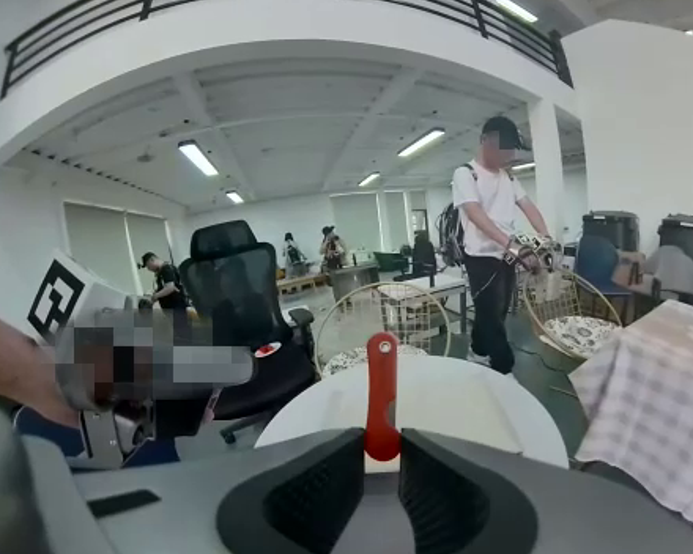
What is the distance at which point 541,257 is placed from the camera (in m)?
0.91

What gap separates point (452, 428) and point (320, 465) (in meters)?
0.24

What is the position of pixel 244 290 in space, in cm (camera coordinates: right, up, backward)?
(-54.9, -6.2, -127.0)

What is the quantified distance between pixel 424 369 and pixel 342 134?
13.201 ft

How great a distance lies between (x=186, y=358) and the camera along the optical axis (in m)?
0.15

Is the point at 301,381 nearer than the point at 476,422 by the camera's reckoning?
No

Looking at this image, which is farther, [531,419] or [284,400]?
[284,400]

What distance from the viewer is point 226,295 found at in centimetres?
123.2

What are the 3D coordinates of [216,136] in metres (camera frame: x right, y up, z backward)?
(-1.684, 1.815, -2.787)

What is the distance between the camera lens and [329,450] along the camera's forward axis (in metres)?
0.08

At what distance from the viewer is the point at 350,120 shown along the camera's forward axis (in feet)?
10.39

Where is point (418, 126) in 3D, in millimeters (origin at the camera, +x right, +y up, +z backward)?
(1039, 2413, -3420)

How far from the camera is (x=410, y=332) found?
1.95 metres

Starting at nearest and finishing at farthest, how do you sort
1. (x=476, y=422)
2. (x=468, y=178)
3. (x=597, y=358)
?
(x=476, y=422)
(x=597, y=358)
(x=468, y=178)

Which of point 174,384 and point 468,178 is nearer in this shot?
point 174,384

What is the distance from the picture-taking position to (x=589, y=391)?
440 millimetres

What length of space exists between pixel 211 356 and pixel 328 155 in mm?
4907

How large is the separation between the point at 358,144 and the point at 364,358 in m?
3.86

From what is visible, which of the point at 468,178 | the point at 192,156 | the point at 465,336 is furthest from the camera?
the point at 192,156

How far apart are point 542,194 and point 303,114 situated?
9.868 ft

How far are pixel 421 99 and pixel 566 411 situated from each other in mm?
3549

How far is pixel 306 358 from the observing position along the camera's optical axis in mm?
1121

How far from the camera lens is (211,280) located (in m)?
1.21
